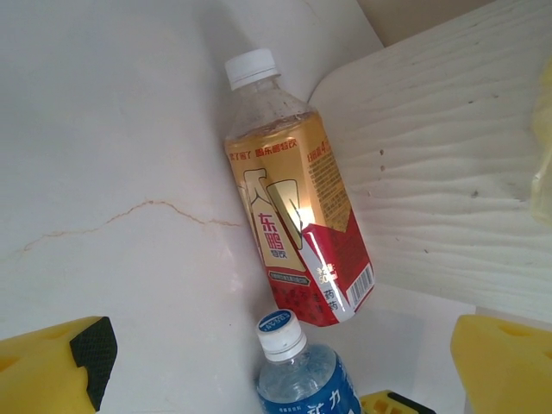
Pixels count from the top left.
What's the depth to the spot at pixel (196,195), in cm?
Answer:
21.5 centimeters
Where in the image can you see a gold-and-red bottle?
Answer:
(297,233)
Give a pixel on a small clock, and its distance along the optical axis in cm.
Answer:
can't see any small clock
